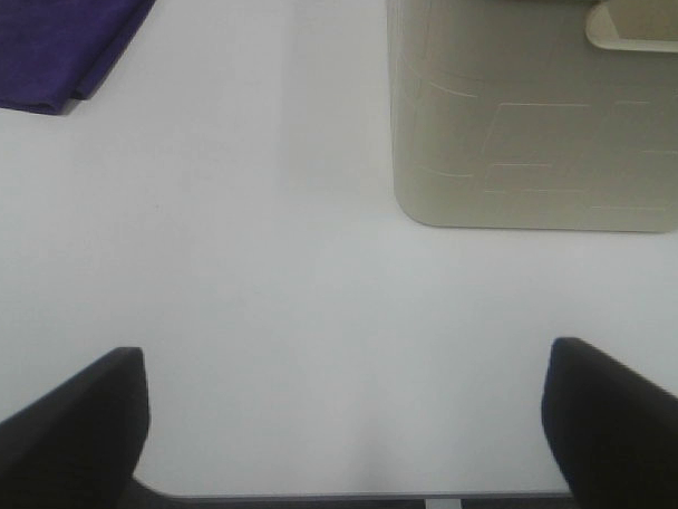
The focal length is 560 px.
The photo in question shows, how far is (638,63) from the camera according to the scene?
0.263 m

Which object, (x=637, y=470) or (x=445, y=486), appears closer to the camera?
(x=637, y=470)

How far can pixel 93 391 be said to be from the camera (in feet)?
0.319

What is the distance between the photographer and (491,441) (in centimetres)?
32.5

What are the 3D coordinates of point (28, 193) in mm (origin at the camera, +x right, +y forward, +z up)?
(-231, 419, 45)

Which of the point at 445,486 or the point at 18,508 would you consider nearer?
the point at 18,508

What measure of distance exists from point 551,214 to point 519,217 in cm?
2.1

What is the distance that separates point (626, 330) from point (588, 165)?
11.2 cm

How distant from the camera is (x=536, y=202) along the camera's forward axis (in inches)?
14.52

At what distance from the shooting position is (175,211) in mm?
412

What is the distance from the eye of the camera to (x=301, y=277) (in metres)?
0.383

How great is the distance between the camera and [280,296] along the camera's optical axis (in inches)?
14.76

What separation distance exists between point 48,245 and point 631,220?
404 millimetres

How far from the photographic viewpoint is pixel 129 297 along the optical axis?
373 mm

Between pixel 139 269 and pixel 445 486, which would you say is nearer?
pixel 445 486

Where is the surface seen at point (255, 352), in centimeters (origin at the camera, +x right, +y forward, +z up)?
(-5.2, 35.3, -6.1)

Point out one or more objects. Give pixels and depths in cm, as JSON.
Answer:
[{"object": "beige basket", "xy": [543, 134], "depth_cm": 31.0}]

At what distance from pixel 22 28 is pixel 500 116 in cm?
44.9
